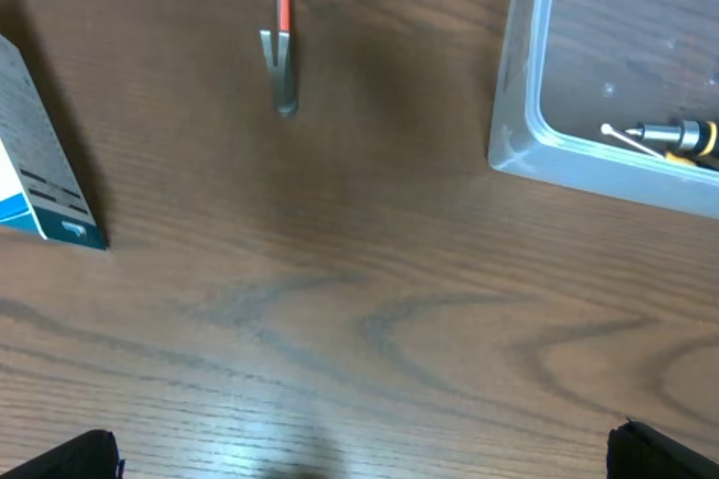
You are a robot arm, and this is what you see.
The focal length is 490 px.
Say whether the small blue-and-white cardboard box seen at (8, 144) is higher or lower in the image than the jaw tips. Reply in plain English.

In the image, the small blue-and-white cardboard box seen at (8, 144) appears higher than the jaw tips.

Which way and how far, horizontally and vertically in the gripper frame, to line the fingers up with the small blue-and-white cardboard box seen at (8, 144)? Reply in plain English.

In the end effector's frame, pointing the fingers straight at the small blue-and-white cardboard box seen at (8, 144) calls for a shift of 7.3 inches to the left and 0.8 inches up.

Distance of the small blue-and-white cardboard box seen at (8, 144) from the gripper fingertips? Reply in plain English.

Around 10.3 inches to the small blue-and-white cardboard box seen at (8, 144).

